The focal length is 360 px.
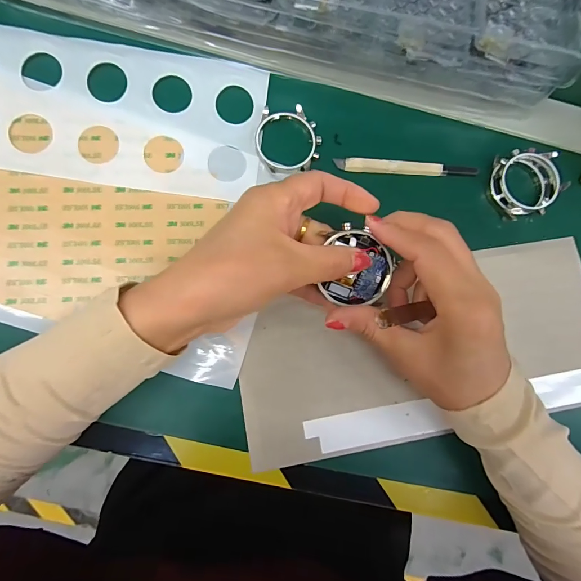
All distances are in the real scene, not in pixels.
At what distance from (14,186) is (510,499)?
1.268 feet

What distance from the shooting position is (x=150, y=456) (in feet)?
0.791

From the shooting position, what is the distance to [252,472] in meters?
0.245

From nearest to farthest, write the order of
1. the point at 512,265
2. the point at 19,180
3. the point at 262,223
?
the point at 262,223 < the point at 19,180 < the point at 512,265

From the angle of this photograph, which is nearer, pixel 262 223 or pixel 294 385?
pixel 262 223

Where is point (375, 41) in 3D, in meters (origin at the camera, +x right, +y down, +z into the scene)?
(0.063, -0.184, 0.268)

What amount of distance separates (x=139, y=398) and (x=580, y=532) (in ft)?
0.885

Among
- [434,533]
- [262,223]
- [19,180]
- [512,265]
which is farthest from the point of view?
[434,533]

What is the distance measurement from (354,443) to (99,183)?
0.857ft

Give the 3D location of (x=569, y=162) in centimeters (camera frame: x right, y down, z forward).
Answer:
(23.3, -10.7, 30.2)

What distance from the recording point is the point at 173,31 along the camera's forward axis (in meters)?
0.271

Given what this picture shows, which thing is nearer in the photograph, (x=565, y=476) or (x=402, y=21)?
(x=565, y=476)

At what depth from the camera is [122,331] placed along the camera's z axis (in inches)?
6.87

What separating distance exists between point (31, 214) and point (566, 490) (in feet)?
1.241

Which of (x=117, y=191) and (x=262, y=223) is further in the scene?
(x=117, y=191)

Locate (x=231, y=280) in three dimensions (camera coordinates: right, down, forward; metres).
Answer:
(-0.029, -0.005, 0.177)

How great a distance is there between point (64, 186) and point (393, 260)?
23.3 centimetres

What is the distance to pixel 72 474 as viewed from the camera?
3.040ft

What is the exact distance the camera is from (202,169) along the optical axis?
0.269 metres

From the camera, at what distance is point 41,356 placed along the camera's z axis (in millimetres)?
183

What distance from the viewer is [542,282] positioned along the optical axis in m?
0.282

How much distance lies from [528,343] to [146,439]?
0.291 meters

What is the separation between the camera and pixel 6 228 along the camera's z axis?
251mm
